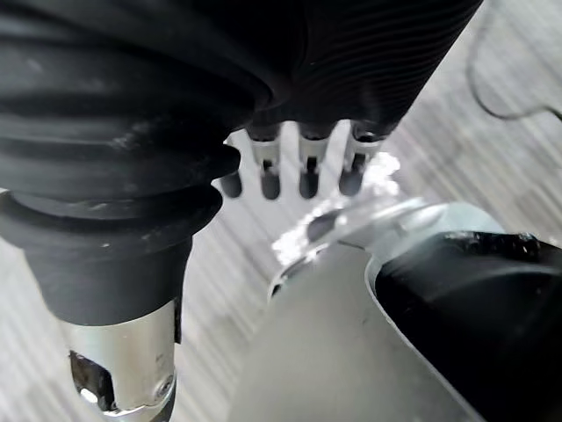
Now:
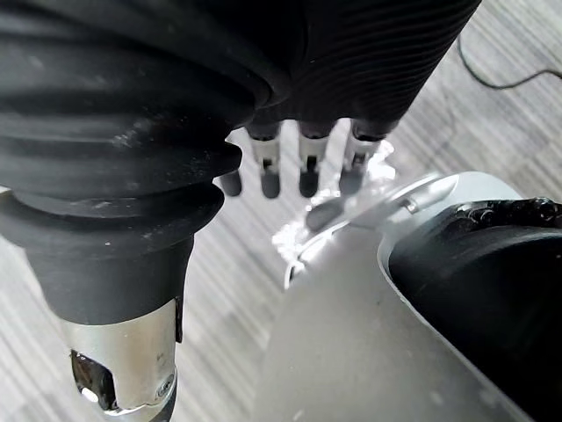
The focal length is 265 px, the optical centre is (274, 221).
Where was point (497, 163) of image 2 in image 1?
[503, 185]
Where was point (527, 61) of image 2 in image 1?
[542, 82]
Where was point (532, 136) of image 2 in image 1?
[540, 160]
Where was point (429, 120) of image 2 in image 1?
[437, 137]
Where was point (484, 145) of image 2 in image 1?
[490, 166]
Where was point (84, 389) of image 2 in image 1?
on the gripper
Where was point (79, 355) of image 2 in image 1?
on the gripper
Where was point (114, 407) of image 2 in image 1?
on the gripper
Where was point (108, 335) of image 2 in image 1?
on the gripper
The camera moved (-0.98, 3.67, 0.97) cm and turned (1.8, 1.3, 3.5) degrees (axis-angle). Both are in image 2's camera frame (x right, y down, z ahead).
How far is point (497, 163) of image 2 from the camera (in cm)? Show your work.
In image 1: (503, 185)
Lens distortion: small
Corrected for the turn = (503, 185) rotated by (-1.8, -1.3, -3.5) degrees = (489, 181)
Parallax in y = 181 - 163 = 18 px
Pixels from centre = 181 - 221 = -40 px
Depth = (focal length * move down - pixels from centre * move ahead) / parallax = (265 * 3.67 - (-40) * 0.97) / 18 = (972.55 - (-38.8)) / 18 = 1011.35 / 18 = 56.2 cm
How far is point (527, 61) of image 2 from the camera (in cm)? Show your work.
In image 1: (542, 82)
Lens distortion: too large to triangulate
Depth by eye: about 54.3 cm
